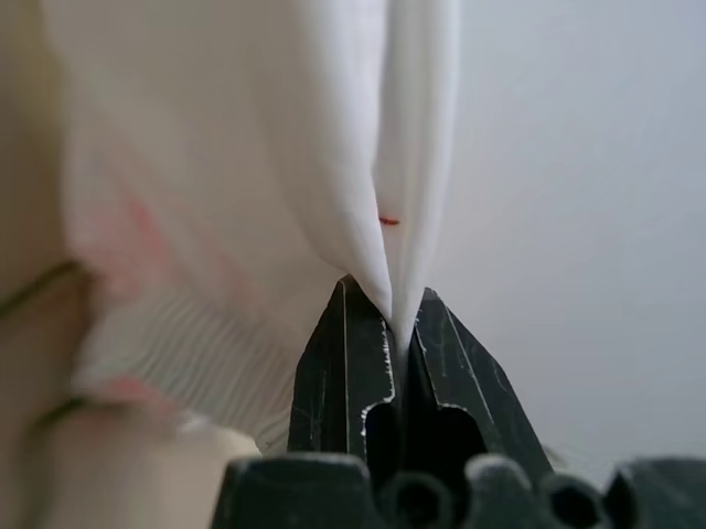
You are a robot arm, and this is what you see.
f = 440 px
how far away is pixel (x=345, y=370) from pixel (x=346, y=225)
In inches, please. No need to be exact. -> 1 in
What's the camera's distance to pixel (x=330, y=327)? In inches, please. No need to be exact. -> 3 in
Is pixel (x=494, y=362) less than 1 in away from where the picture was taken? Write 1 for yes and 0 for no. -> 0
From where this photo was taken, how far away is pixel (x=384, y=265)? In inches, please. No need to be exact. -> 3 in
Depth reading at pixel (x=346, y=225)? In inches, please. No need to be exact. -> 3 in
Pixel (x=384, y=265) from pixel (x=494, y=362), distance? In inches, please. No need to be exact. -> 1 in
